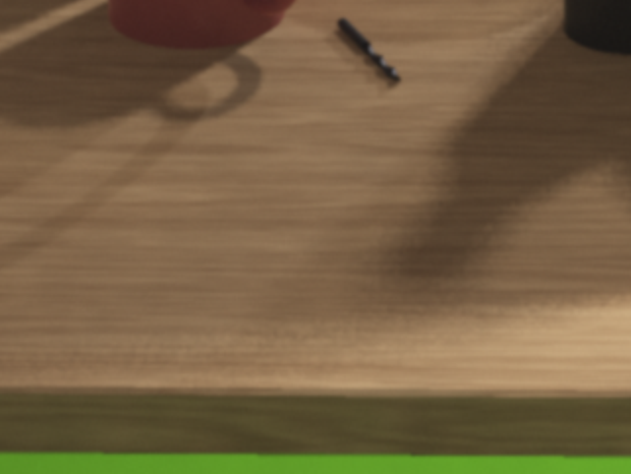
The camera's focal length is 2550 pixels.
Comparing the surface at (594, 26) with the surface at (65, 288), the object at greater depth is the surface at (594, 26).
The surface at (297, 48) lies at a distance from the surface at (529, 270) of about 0.234m.
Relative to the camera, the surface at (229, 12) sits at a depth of 1.208m.
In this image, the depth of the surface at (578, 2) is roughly 1.202m.
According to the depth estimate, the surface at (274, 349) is 0.978m from the camera.
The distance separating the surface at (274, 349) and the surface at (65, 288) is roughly 0.096m.
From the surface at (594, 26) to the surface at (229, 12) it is 0.173m.
